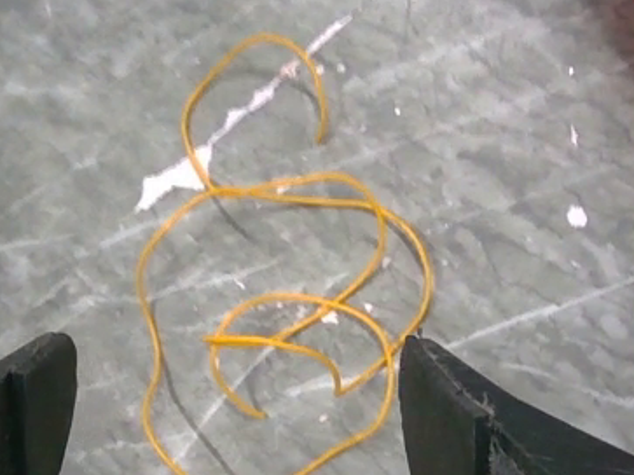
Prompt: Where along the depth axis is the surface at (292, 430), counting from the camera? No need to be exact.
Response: 28 cm.

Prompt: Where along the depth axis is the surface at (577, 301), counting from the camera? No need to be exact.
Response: 27 cm.

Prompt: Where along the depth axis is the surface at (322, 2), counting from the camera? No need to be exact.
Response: 31 cm.

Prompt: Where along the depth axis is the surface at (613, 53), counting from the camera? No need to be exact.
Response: 28 cm.

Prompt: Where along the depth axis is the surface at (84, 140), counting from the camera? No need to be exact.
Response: 32 cm.

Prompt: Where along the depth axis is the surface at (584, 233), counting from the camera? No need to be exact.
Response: 27 cm.

